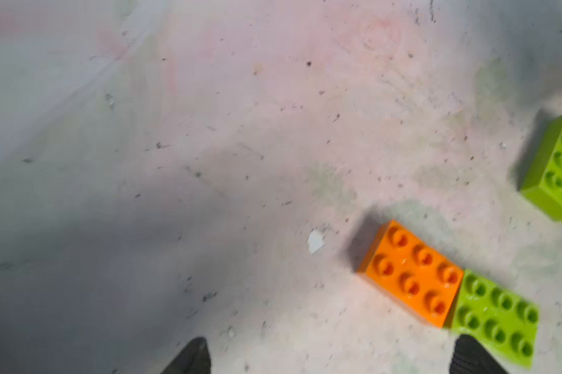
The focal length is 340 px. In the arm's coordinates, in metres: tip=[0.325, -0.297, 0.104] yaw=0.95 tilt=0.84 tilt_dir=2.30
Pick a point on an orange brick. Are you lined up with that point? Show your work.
Orange brick: at (405, 268)
Going straight down, the gripper lands at: (290, 310)
Gap right in the image: about 0.056 m
Gap up in the image: about 0.019 m
Image right, in the arm's axes = (cos(yaw), sin(yaw)) = (cos(0.95), sin(0.95)) = (0.582, 0.813)
Image up, in the arm's axes = (-sin(yaw), cos(yaw)) = (-0.813, 0.582)
Move = gap right * image right + gap up * image up = 0.056 * (0.582, 0.813) + 0.019 * (-0.813, 0.582) = (0.017, 0.057) m
Goal = tip + move = (0.325, -0.297) + (0.017, 0.057) = (0.342, -0.240) m
Length of the move = sqrt(0.017^2 + 0.057^2) = 0.059 m
Lined up (within 0.02 m)? 0.059 >= 0.02, so no
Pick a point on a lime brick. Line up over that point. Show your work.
Lime brick: at (559, 178)
Going straight down, the gripper lands at: (290, 310)
Gap right in the image: about 0.161 m
Gap up in the image: about 0.069 m
Image right, in the arm's axes = (cos(yaw), sin(yaw)) = (cos(0.95), sin(0.95)) = (0.582, 0.813)
Image up, in the arm's axes = (-sin(yaw), cos(yaw)) = (-0.813, 0.582)
Move = gap right * image right + gap up * image up = 0.161 * (0.582, 0.813) + 0.069 * (-0.813, 0.582) = (0.038, 0.171) m
Goal = tip + move = (0.325, -0.297) + (0.038, 0.171) = (0.363, -0.126) m
Length of the move = sqrt(0.038^2 + 0.171^2) = 0.175 m
Lined up already (within 0.02 m)? 0.175 >= 0.02, so no
